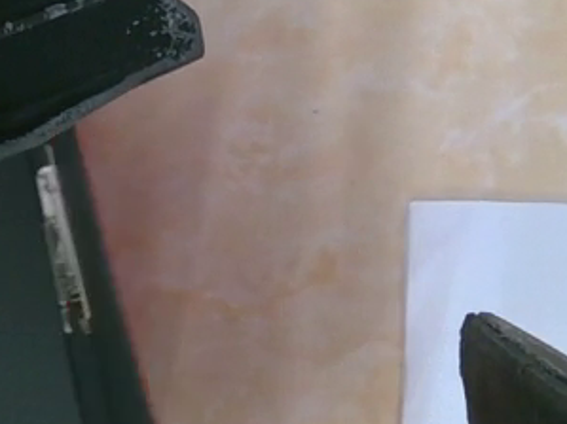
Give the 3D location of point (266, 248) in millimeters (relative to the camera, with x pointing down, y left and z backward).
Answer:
(19, 10, -429)

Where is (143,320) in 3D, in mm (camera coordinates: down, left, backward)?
(58, 75, -433)

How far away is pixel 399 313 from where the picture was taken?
1.329ft

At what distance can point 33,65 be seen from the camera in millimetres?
177

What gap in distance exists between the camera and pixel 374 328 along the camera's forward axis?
1.332ft

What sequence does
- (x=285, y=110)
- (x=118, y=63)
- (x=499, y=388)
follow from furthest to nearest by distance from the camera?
1. (x=285, y=110)
2. (x=118, y=63)
3. (x=499, y=388)

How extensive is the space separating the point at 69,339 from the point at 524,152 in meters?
0.257

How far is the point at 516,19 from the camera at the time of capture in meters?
0.433

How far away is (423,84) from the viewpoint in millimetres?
435

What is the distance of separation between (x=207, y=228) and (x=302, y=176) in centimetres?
5.8

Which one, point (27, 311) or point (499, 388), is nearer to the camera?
point (499, 388)

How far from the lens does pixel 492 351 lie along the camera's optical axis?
13.3 centimetres

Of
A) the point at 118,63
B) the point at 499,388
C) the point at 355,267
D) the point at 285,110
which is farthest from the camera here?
the point at 285,110

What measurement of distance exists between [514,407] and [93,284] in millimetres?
351

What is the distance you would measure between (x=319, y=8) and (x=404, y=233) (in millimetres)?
139

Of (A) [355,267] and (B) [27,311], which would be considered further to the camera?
(B) [27,311]

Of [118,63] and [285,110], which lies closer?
[118,63]

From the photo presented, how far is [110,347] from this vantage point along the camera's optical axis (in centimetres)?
43.2

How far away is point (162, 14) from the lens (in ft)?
0.664

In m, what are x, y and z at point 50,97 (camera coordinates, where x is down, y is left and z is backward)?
(-0.026, 0.052, -0.181)

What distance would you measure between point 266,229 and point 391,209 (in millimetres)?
66

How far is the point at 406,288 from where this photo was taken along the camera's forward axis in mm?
405

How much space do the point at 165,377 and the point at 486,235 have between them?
0.578 feet
